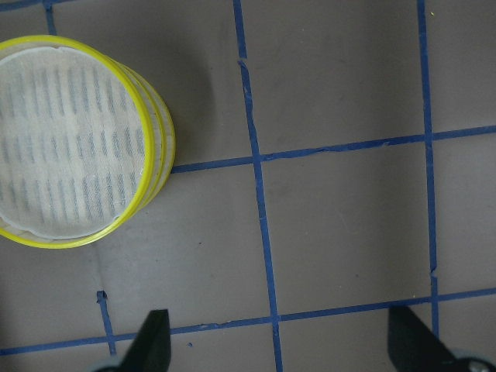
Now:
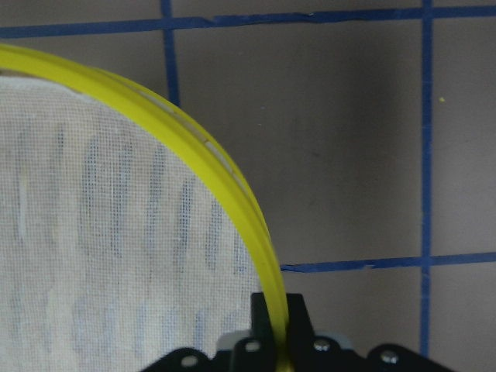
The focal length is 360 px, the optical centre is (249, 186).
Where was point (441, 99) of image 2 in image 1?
[431, 13]
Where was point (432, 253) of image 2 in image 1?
[434, 131]
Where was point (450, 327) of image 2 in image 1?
[452, 188]
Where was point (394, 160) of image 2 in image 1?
[400, 61]
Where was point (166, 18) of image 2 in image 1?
out of view
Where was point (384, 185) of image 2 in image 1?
[394, 81]
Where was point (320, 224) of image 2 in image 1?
[349, 113]
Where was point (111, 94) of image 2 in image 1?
moved
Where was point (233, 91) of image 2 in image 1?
[280, 19]
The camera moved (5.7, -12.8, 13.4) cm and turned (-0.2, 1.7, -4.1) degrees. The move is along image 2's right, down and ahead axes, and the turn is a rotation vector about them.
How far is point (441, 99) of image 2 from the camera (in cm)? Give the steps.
Match in image 1: (431, 13)
Lens distortion: small
Without the rotation = (431, 13) rotated by (0.2, -1.7, 4.1) degrees = (430, 27)
Parallax in y = 27 - 99 = -72 px
Pixels from centre = 27 - 186 = -159 px
Depth = (focal length · move down - pixels from centre · move ahead) / parallax = (360 · (-12.8) - (-159) · 13.4) / (-72) = (-4608 - (-2130.6)) / (-72) = -2477.4 / (-72) = 34.4 cm
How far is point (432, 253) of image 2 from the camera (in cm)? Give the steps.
Match in image 1: (434, 131)
Lens distortion: small
Without the rotation = (434, 131) rotated by (0.2, -1.7, 4.1) degrees = (424, 143)
Parallax in y = 143 - 253 = -110 px
Pixels from centre = 143 - 186 = -43 px
Depth = (focal length · move down - pixels from centre · move ahead) / parallax = (360 · (-12.8) - (-43) · 13.4) / (-110) = (-4608 - (-576.2)) / (-110) = -4031.8 / (-110) = 36.7 cm
